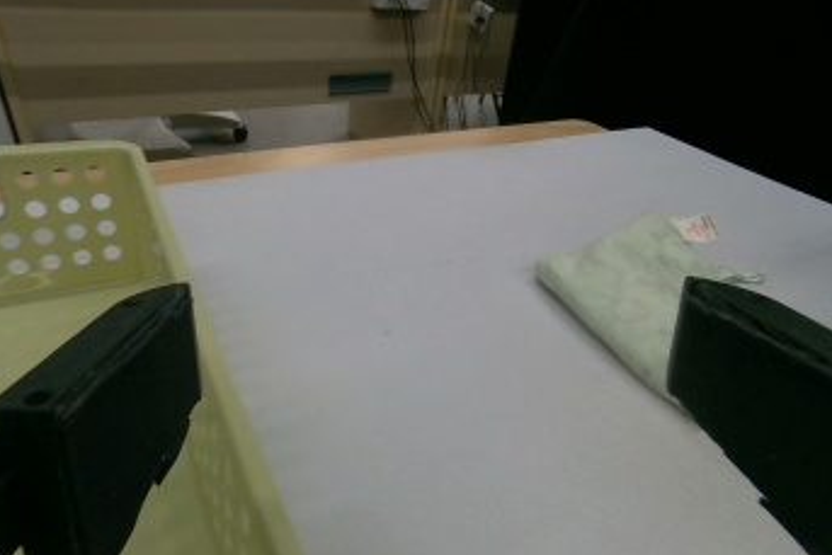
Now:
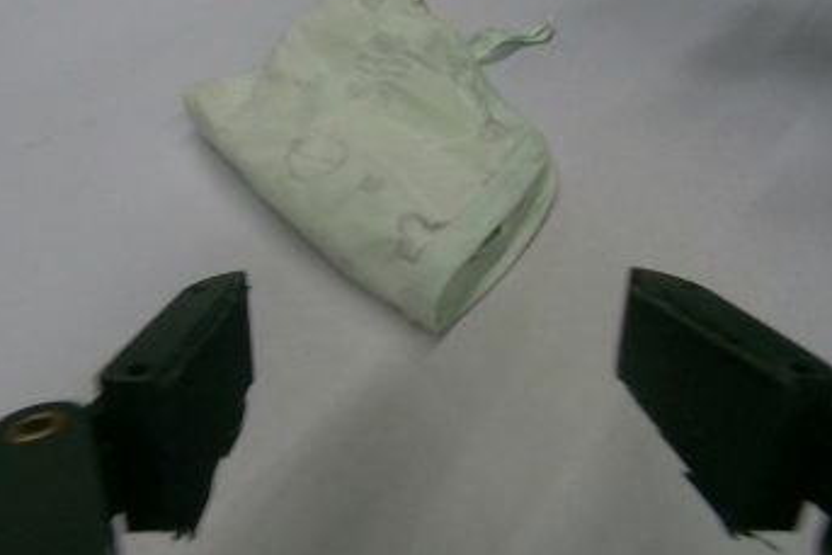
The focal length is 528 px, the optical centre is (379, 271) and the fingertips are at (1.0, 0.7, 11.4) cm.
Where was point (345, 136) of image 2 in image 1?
[644, 304]
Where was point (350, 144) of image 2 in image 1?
[648, 308]
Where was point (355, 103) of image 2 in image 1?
[642, 288]
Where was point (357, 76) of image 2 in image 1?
[644, 274]
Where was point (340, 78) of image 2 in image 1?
[634, 272]
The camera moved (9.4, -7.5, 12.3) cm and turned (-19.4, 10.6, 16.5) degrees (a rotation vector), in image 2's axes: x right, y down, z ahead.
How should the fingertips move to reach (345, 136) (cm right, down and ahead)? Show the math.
Match in image 1: (644, 304)
Lens distortion: small
With the camera's turn undone = (644, 304) rotated by (19.4, -10.6, -16.5) degrees = (516, 64)
Parallax in x = 516 - 345 = 171 px
Pixels from centre = 516 - 379 = 137 px
Depth = (focal length * move right - pixels from centre * move ahead) / parallax = (528 * 9.4 - 137 * 12.3) / 171 = (4963.2 - 1685.1) / 171 = 3278.1 / 171 = 19.2 cm
Right of the camera = (x - centre x) * depth / focal length = (345 - 379) * 19.2 / 528 = -1.2 cm
Down from the camera = (y - centre y) * depth / focal length = (136 - 271) * 19.2 / 528 = -4.9 cm
Offset = (right, down, depth) - fingertips = (-1.2, -4.9, 19.2) - (1.0, 0.7, 11.4) = (-2.2, -5.6, 7.8) cm
Is that point where the fingertips would close? no
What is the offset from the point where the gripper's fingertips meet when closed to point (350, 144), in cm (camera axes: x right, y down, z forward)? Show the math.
Match in image 1: (648, 308)
Lens distortion: small
With the camera's turn undone = (648, 308) rotated by (19.4, -10.6, -16.5) degrees = (520, 67)
Parallax in x = 520 - 350 = 170 px
Pixels from centre = 520 - 379 = 141 px
Depth = (focal length * move right - pixels from centre * move ahead) / parallax = (528 * 9.4 - 141 * 12.3) / 170 = (4963.2 - 1734.3) / 170 = 3228.9 / 170 = 19.0 cm
Right of the camera = (x - centre x) * depth / focal length = (350 - 379) * 19.0 / 528 = -1.0 cm
Down from the camera = (y - centre y) * depth / focal length = (144 - 271) * 19.0 / 528 = -4.6 cm
Offset = (right, down, depth) - fingertips = (-1.0, -4.6, 19.0) - (1.0, 0.7, 11.4) = (-2.0, -5.3, 7.6) cm
Is that point where the fingertips would close? no
